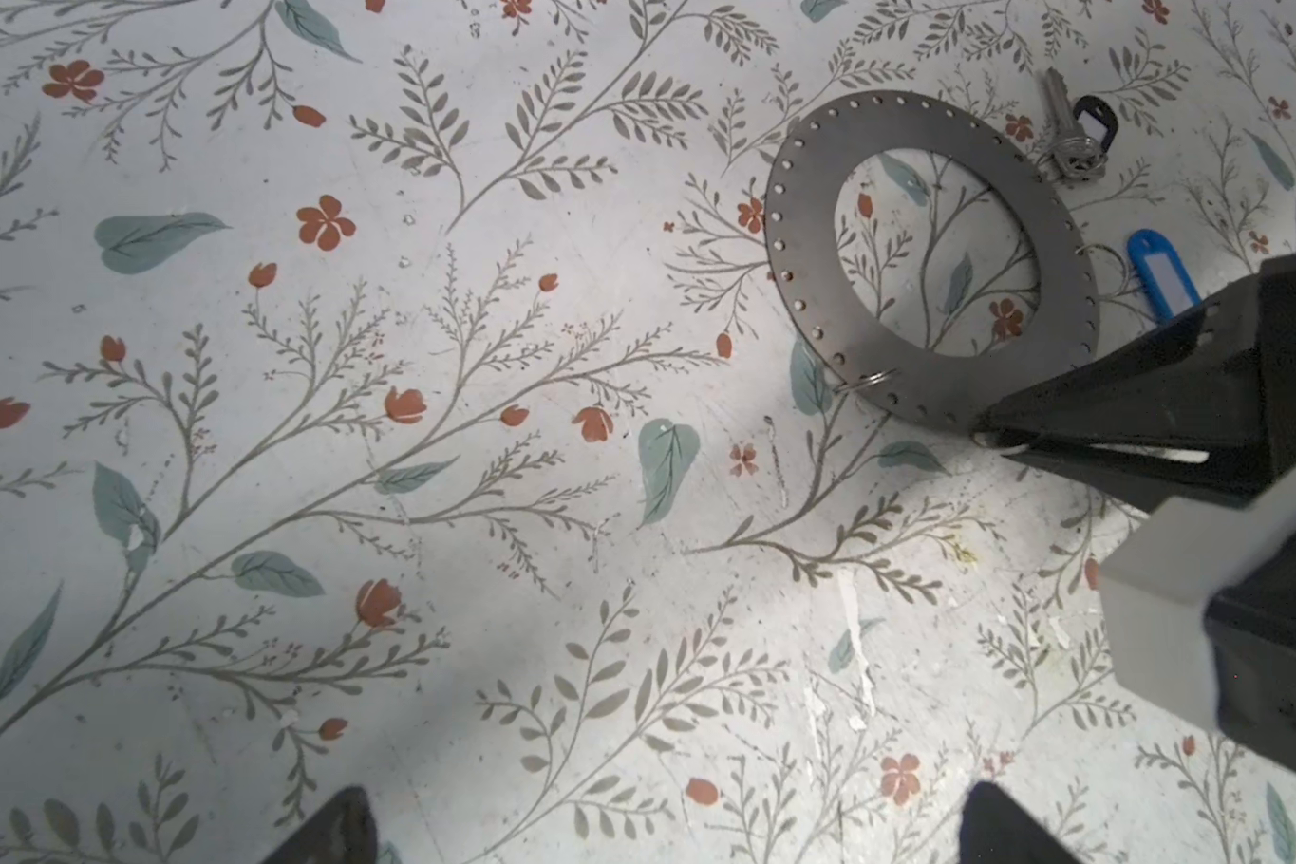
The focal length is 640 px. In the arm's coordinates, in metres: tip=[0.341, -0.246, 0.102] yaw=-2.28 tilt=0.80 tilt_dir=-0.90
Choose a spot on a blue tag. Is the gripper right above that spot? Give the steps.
Blue tag: at (1164, 267)
Where the gripper would land: (595, 759)
Error right in the image ≈ 0.236 m
Error up in the image ≈ 0.173 m
Image right, in the arm's axes = (cos(yaw), sin(yaw)) = (cos(-2.28), sin(-2.28)) = (-0.651, -0.759)
Image up, in the arm's axes = (-sin(yaw), cos(yaw)) = (0.759, -0.651)
Move = error right * image right + error up * image up = 0.236 * (-0.651, -0.759) + 0.173 * (0.759, -0.651) = (-0.022, -0.292) m
Target = tip + move = (0.341, -0.246) + (-0.022, -0.292) = (0.319, -0.538) m
Distance to move = sqrt((-0.022)^2 + (-0.292)^2) = 0.293 m
Lined up (within 0.02 m)? 0.293 >= 0.02, so no
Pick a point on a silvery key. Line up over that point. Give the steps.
Silvery key: at (1057, 103)
Where the gripper would land: (595, 759)
Error right in the image ≈ 0.196 m
Error up in the image ≈ 0.245 m
Image right, in the arm's axes = (cos(yaw), sin(yaw)) = (cos(-2.28), sin(-2.28)) = (-0.651, -0.759)
Image up, in the arm's axes = (-sin(yaw), cos(yaw)) = (0.759, -0.651)
Move = error right * image right + error up * image up = 0.196 * (-0.651, -0.759) + 0.245 * (0.759, -0.651) = (0.058, -0.308) m
Target = tip + move = (0.341, -0.246) + (0.058, -0.308) = (0.399, -0.554) m
Distance to move = sqrt(0.058^2 + (-0.308)^2) = 0.313 m
Lined up before moving (within 0.02 m)? 0.313 >= 0.02, so no
